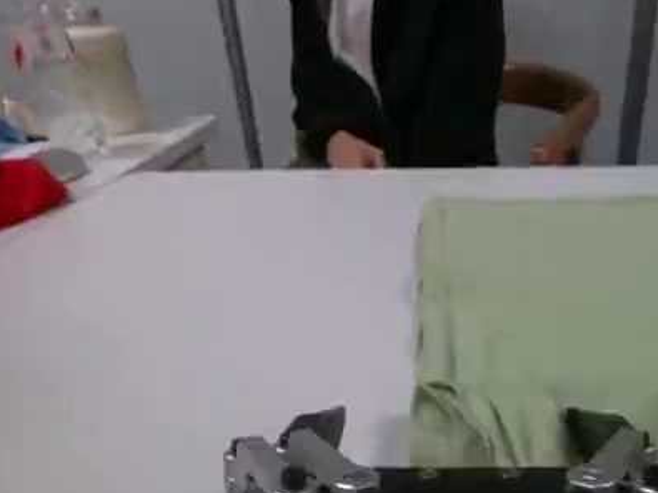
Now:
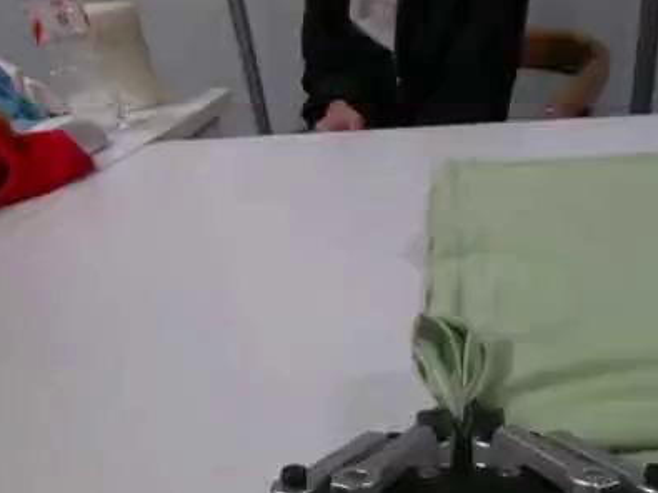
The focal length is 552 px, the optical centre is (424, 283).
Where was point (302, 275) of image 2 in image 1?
[278, 328]
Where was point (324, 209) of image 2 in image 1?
[305, 252]
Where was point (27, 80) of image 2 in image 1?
[7, 101]
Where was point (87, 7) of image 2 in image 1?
[71, 32]
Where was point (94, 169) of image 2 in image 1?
[67, 199]
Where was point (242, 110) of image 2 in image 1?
[231, 134]
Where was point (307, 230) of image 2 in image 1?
[286, 276]
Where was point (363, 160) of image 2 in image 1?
[349, 200]
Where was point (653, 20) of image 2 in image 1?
[642, 61]
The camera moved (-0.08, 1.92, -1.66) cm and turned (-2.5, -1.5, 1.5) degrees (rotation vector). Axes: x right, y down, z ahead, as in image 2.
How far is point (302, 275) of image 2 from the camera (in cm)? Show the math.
Same point in image 1: (278, 328)
Lens distortion: small
Without the rotation = (278, 328) rotated by (2.5, 1.5, -1.5) degrees = (295, 307)
Disparity in y = 307 - 275 = 32 px
Pixels from centre = 307 - 283 = 24 px
Depth = (focal length × move down - pixels from centre × move ahead) / disparity = (552 × 1.92 - 24 × (-1.66)) / 32 = (1059.84 - (-39.84)) / 32 = 1099.68 / 32 = 34.4 cm
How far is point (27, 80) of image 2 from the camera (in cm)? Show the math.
Same point in image 1: (7, 101)
Lens distortion: small
Without the rotation = (7, 101) rotated by (2.5, 1.5, -1.5) degrees = (18, 89)
Disparity in x = 18 - 27 = -9 px, too small to triangulate
Depth by eye ≈ 75.7 cm
